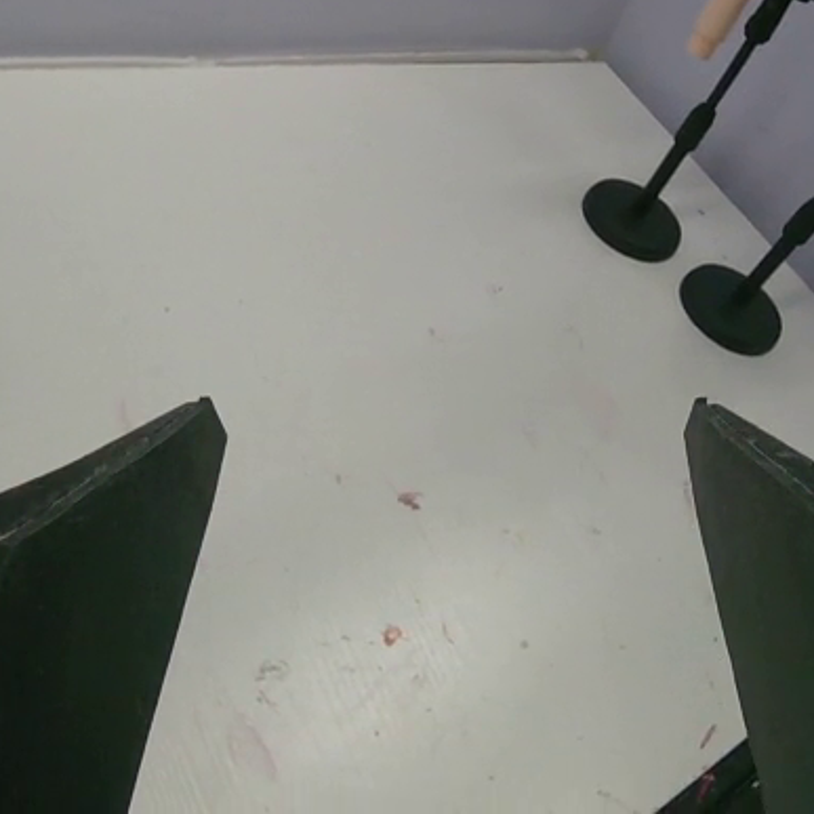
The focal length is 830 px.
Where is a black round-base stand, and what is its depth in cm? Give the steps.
Location: (741, 320)
Edge pixels: (687, 278), (775, 342)
Apparent span = sqrt((775 - 687)**2 + (342 - 278)**2) = 109 px
Physical span ~ 10.6 cm
Distance = focal length * physical span / apparent span = 830 * 10.6 / 109 = 80.7 cm
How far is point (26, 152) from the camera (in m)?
0.622
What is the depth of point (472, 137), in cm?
85.5
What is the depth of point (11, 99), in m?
0.651
